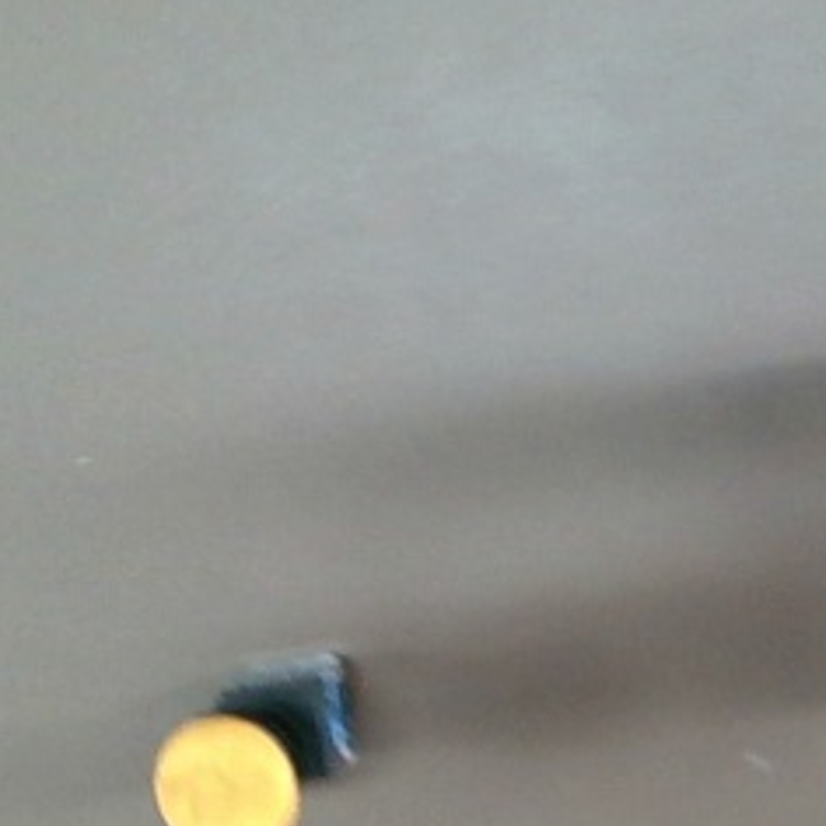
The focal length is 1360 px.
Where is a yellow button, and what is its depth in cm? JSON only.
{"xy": [229, 792], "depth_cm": 36.0}
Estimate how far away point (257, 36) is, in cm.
41.2
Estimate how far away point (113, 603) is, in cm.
43.6
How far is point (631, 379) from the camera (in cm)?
42.3
